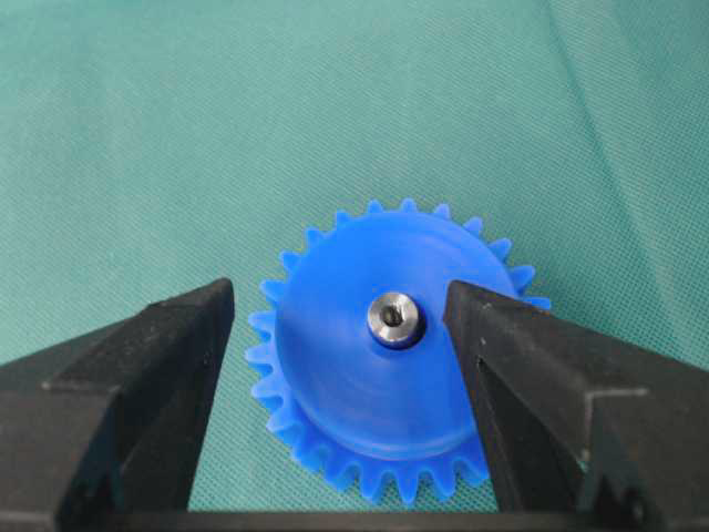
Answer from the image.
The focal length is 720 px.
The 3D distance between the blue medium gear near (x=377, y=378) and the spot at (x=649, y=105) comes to 14 centimetres.
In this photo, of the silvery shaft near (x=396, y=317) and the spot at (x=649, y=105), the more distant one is the spot at (x=649, y=105).
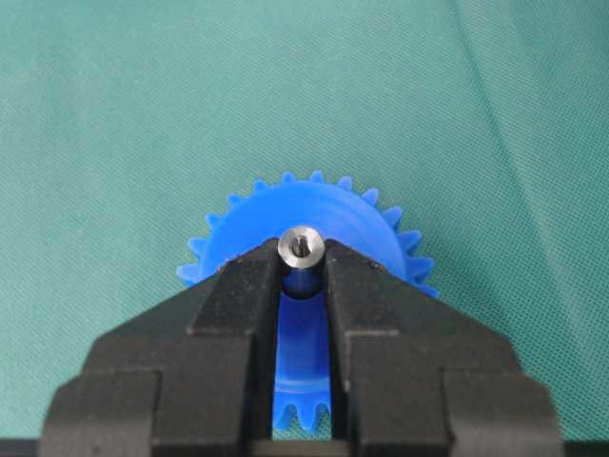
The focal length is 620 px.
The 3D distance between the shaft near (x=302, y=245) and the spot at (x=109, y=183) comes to 12 centimetres.
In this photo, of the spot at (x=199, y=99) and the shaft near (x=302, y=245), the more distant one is the spot at (x=199, y=99).
